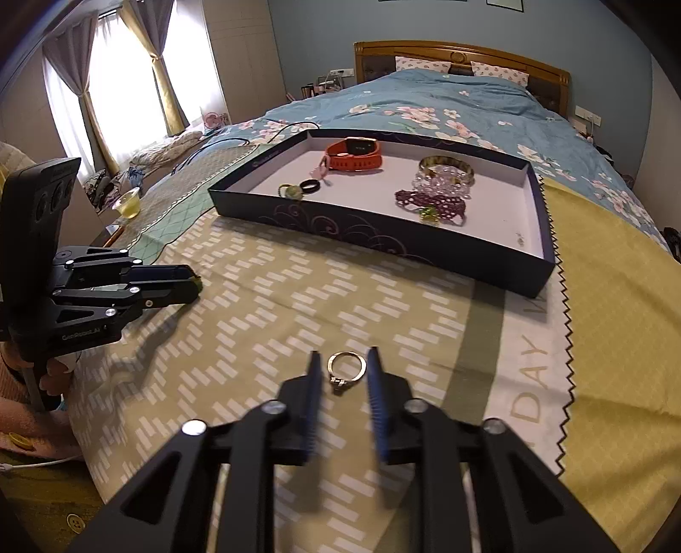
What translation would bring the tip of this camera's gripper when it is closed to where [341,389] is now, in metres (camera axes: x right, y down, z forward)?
(-0.001, 0.009, -0.008)

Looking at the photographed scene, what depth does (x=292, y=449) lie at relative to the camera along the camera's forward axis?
63mm

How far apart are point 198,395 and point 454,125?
0.852m

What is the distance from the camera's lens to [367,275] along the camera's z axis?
0.167 metres

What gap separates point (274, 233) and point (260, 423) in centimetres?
17.1

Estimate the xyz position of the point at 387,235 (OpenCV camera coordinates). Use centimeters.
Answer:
(2.9, -3.8, 16.5)

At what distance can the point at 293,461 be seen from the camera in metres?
0.064

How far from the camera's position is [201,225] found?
24.1 cm

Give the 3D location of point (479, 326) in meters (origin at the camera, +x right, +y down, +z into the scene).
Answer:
(0.078, 0.018, 0.132)

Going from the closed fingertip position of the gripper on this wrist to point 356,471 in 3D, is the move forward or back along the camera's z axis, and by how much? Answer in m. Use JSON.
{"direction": "back", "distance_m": 0.035}

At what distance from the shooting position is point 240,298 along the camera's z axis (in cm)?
16.8

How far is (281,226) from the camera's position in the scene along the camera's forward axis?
0.212 metres

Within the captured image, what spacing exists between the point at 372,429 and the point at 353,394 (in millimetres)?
20

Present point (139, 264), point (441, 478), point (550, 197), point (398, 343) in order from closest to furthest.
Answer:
point (441, 478), point (398, 343), point (139, 264), point (550, 197)

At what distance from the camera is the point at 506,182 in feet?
0.765

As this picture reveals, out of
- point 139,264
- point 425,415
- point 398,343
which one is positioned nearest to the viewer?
point 425,415

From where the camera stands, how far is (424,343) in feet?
0.430

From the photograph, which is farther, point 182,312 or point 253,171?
point 253,171

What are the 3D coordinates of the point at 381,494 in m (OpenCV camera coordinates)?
(0.017, 0.085, 0.086)

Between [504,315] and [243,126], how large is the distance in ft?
3.998

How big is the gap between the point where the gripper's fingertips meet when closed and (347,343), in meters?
0.014

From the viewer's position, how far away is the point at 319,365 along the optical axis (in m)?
0.112

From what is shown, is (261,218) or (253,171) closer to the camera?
(261,218)

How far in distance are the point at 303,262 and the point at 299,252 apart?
12mm

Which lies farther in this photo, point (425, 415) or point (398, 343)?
point (398, 343)

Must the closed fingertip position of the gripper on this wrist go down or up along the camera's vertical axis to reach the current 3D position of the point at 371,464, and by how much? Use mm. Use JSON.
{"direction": "down", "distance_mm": 37}

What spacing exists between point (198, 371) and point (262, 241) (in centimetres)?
11.6
